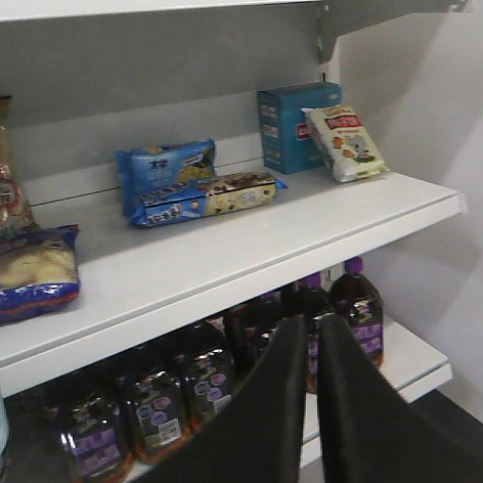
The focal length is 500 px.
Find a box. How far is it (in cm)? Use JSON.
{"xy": [290, 148], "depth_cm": 91.6}
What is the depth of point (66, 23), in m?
0.722
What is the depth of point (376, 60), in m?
1.078
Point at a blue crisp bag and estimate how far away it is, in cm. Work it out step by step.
Pixel: (152, 168)
Opposite edges: (121, 184), (214, 172)
Apparent span = √((214 - 121)² + (184 - 172)²) = 94 px
Actual span ≈ 14.6 cm
Distance from the camera = focal length × actual span / apparent span = 500 × 14.6 / 94 = 77.7 cm
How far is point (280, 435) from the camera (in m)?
0.071
